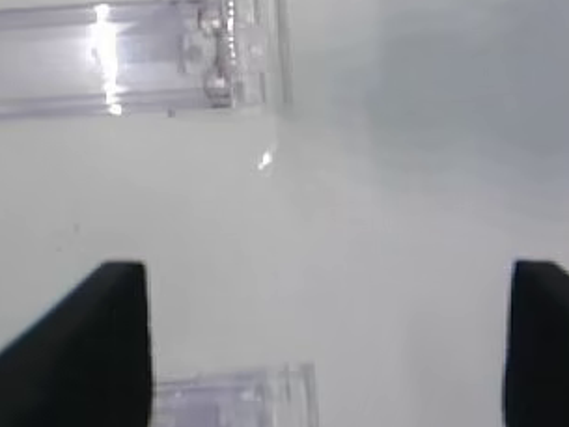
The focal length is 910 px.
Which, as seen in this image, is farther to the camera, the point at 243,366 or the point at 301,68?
the point at 243,366

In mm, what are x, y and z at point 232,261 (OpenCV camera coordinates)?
(-17, 15, 293)

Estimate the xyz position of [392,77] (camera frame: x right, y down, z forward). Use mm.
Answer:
(33, -42, 274)

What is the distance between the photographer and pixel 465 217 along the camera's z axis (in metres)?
0.285

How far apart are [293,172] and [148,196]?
4.6 centimetres

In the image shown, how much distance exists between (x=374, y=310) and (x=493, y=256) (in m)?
0.042

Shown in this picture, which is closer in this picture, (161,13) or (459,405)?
(161,13)

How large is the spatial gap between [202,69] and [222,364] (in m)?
0.097

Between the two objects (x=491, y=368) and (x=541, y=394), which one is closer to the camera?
(x=541, y=394)

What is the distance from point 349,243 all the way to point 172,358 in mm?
69

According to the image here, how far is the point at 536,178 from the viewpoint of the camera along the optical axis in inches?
11.05

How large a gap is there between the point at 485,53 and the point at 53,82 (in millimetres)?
132

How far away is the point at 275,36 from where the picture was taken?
0.272 m

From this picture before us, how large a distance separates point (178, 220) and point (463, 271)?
9.2cm

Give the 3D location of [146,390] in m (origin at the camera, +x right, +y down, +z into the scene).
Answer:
(-0.018, 0.023, 0.123)

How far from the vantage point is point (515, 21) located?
0.267m

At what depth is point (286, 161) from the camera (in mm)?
283

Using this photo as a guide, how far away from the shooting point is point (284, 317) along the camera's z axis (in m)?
0.298

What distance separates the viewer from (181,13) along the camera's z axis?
0.272 meters

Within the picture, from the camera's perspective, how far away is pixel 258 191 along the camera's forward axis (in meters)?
0.286

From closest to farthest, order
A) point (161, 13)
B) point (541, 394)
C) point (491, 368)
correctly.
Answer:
point (541, 394) < point (161, 13) < point (491, 368)

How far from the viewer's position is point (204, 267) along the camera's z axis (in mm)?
294

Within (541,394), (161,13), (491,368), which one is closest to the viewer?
(541,394)
